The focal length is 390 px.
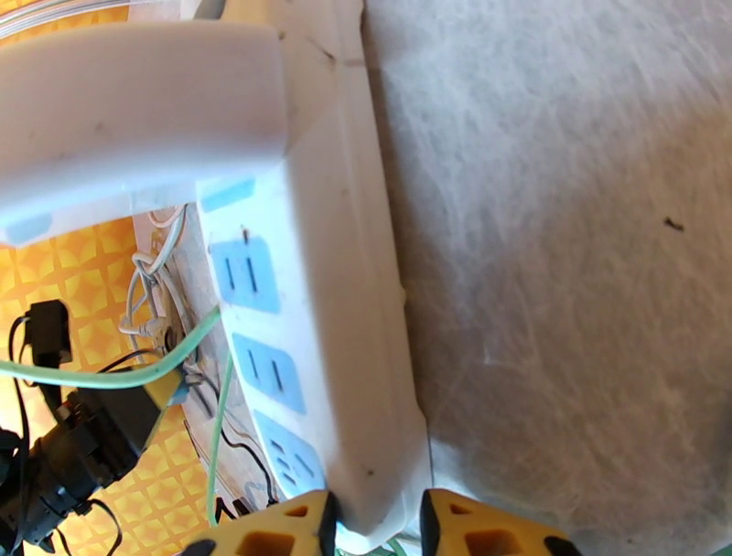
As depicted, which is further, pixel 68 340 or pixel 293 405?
pixel 68 340

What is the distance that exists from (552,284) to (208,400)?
0.327m

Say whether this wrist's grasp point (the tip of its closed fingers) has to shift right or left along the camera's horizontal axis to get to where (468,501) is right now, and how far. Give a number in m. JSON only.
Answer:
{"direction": "right", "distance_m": 0.018}

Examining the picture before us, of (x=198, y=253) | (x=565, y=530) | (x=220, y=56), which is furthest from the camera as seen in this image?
(x=198, y=253)

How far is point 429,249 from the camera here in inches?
3.16

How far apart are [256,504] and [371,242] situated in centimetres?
37.5

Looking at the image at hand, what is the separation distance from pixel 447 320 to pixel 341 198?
3.4cm

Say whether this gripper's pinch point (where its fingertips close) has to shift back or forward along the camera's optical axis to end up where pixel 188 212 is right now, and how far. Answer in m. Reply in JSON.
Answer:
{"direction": "forward", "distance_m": 0.117}

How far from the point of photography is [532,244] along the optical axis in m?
0.063

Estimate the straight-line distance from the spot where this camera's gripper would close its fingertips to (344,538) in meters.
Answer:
0.023

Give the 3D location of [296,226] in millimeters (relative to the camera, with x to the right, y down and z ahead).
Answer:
(-14, -13, 65)

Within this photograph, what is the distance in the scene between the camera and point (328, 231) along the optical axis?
69mm

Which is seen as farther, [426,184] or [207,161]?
[426,184]

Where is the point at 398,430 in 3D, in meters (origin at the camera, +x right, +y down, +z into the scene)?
(0.005, 0.031, 0.087)

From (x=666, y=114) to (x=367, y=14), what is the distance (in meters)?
0.068

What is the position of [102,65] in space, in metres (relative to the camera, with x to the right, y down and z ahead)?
(-0.041, -0.035, 0.036)

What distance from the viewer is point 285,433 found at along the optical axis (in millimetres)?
93

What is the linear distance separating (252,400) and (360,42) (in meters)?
0.095

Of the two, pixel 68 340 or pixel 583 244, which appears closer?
pixel 583 244

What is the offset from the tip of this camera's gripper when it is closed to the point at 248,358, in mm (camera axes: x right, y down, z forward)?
(-35, -34, 3)

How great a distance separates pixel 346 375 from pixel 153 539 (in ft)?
2.442

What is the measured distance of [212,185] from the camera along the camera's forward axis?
0.077 meters

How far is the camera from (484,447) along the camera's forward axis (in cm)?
8.4

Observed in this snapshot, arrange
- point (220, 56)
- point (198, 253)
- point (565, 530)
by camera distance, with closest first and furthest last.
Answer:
point (220, 56), point (565, 530), point (198, 253)

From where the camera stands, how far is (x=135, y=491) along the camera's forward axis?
49.3 cm

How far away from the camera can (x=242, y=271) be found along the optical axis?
0.081 m

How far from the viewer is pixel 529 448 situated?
7.5 cm
